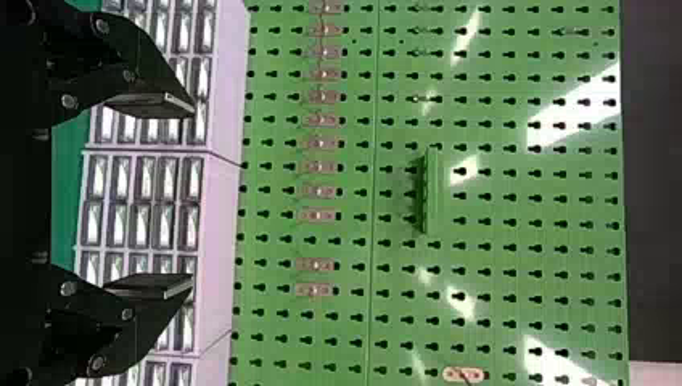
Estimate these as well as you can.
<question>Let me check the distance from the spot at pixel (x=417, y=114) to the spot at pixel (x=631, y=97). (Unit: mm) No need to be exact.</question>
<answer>495 mm</answer>
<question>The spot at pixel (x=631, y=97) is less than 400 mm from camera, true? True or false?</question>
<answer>False</answer>
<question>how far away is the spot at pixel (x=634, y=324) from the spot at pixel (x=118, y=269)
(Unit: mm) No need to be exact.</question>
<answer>1013 mm</answer>
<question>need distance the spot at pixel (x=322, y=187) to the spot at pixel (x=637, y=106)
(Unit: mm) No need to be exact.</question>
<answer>721 mm</answer>
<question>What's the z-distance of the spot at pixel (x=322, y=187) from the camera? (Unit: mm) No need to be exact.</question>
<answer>711 mm</answer>
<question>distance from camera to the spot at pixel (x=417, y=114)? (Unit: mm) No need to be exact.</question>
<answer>713 mm</answer>
